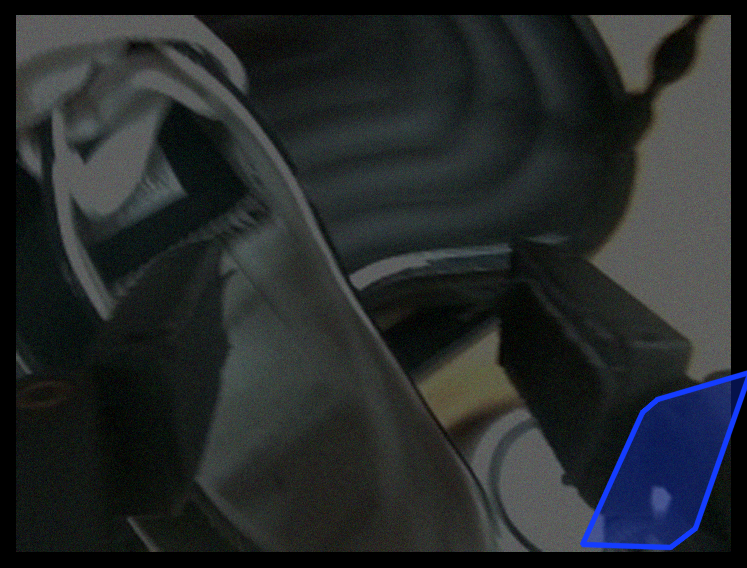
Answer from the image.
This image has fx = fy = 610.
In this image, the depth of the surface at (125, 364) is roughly 74 millimetres.
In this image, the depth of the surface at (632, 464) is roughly 82 millimetres.
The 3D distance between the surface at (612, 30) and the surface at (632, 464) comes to 423 millimetres.
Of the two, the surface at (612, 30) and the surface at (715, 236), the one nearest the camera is the surface at (715, 236).
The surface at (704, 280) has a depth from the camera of 350 millimetres.
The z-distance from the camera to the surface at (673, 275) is 349 millimetres.
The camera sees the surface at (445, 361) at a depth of 304 millimetres.
